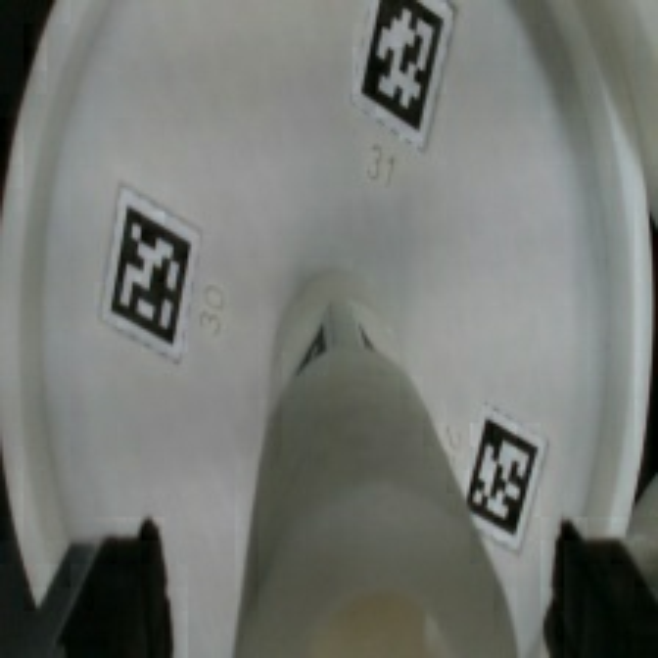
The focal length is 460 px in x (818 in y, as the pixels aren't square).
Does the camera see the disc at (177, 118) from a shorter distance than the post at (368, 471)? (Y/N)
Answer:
N.
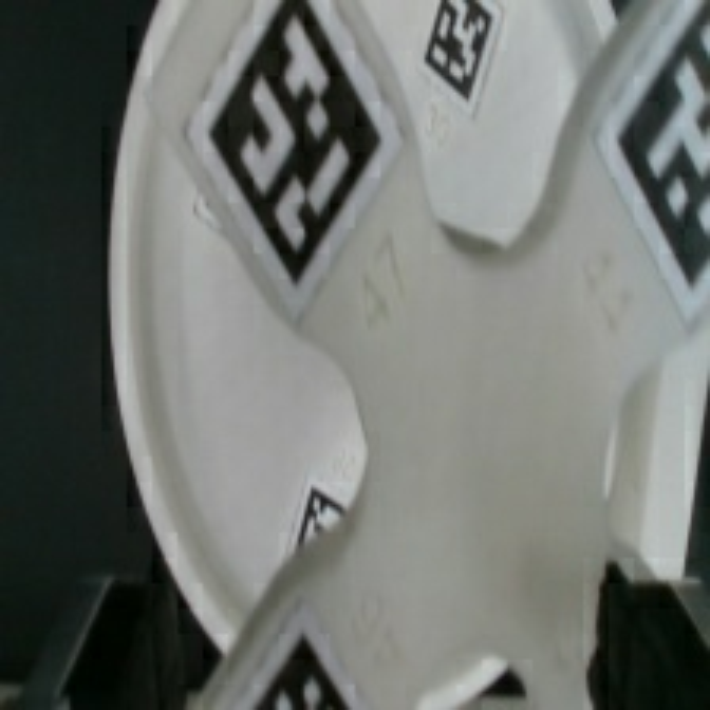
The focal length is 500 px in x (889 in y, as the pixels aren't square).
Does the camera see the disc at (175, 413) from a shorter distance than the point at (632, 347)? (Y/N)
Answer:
N.
